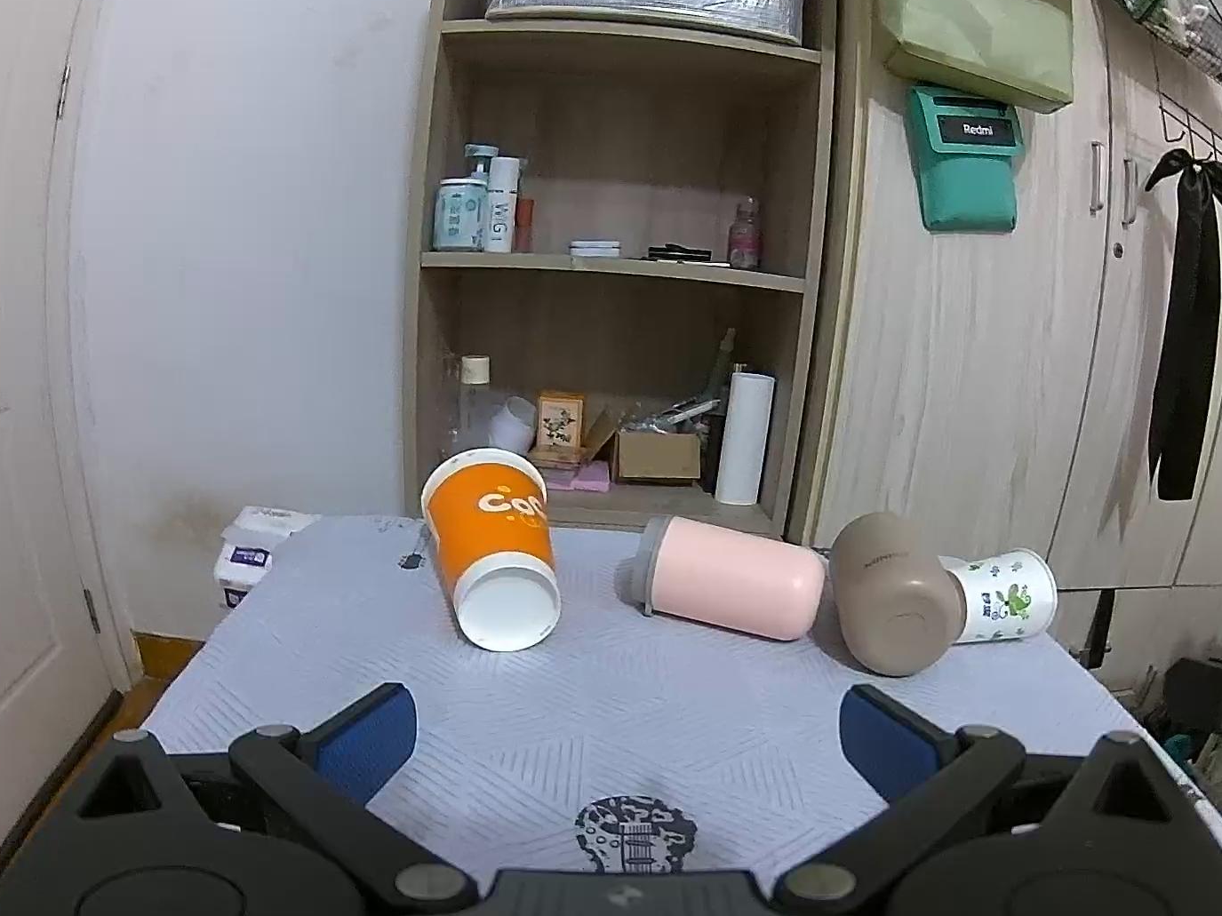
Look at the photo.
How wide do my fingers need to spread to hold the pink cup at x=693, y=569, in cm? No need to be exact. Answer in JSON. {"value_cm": 6}
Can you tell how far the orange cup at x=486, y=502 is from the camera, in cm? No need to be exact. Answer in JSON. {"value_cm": 40}
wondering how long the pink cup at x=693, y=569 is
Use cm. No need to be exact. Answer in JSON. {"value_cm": 12}
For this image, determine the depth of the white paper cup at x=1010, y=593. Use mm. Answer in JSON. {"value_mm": 392}
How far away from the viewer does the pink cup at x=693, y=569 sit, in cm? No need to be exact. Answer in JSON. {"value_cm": 40}
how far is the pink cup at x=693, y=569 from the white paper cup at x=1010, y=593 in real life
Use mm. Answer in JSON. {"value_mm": 220}
